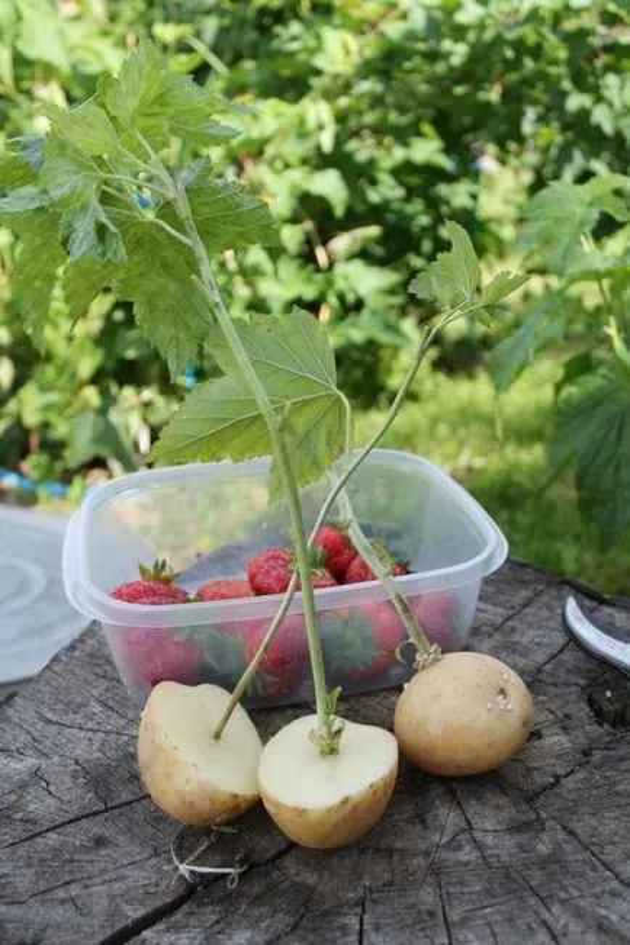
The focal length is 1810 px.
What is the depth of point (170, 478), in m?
0.829
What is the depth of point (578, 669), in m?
0.745
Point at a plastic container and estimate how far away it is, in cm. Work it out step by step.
Pixel: (251, 524)
Edges: (64, 577), (504, 559)
Size in pixels = √((504 - 64)² + (577 - 559)²) = 440 px
Physical size ≈ 18.9 cm
Depth = focal length · physical size / size in pixels = 1810 · 18.9 / 440 = 77.7 cm
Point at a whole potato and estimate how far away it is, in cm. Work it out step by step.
Pixel: (463, 714)
Edges: (397, 736), (529, 694)
Size in pixels = √((529 - 397)² + (736 - 694)²) = 139 px
Physical size ≈ 4.9 cm
Depth = focal length · physical size / size in pixels = 1810 · 4.9 / 139 = 63.8 cm
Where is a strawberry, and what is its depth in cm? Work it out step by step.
Pixel: (282, 572)
Edges: (247, 571), (331, 575)
Size in pixels = √((331 - 247)² + (575 - 571)²) = 84 px
Physical size ≈ 3.4 cm
Depth = focal length · physical size / size in pixels = 1810 · 3.4 / 84 = 73.3 cm
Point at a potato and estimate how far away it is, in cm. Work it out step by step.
Pixel: (198, 755)
Edges: (164, 682), (228, 819)
Size in pixels = √((228 - 164)² + (819 - 682)²) = 151 px
Physical size ≈ 5.2 cm
Depth = focal length · physical size / size in pixels = 1810 · 5.2 / 151 = 62.3 cm
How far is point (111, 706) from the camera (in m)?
0.738
